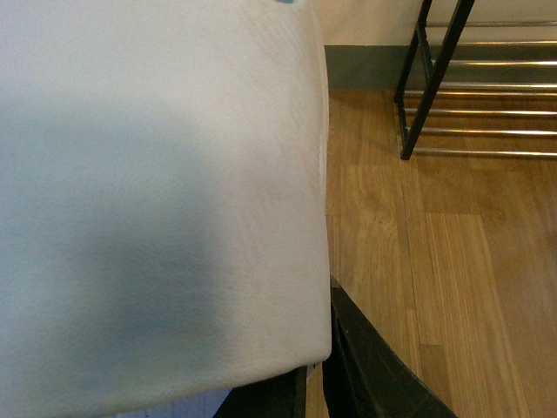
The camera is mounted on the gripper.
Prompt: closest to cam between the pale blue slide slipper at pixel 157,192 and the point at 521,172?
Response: the pale blue slide slipper at pixel 157,192

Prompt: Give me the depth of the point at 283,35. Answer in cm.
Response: 7.4 centimetres

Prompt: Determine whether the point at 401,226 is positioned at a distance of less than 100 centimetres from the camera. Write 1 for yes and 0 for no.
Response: 1

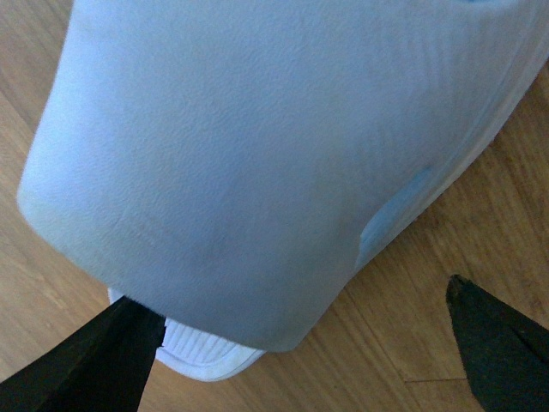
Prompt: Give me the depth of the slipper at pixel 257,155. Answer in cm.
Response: 6.0 centimetres

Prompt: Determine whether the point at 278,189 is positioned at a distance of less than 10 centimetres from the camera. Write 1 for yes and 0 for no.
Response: 1

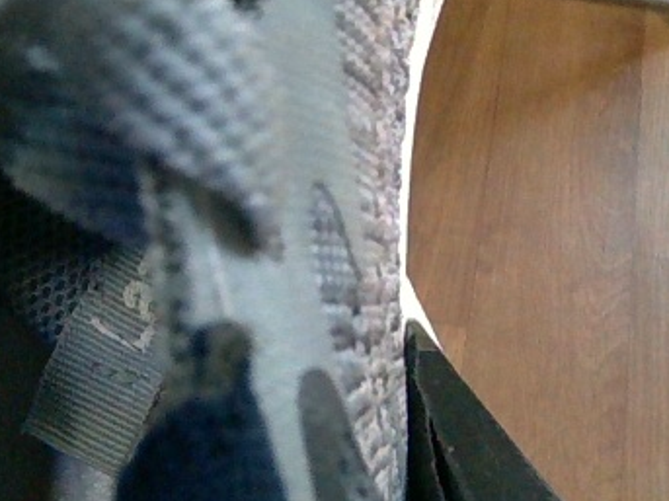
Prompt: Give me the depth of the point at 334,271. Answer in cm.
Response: 6.8 centimetres

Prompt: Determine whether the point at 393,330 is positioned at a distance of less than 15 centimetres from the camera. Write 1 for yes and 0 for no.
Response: 1

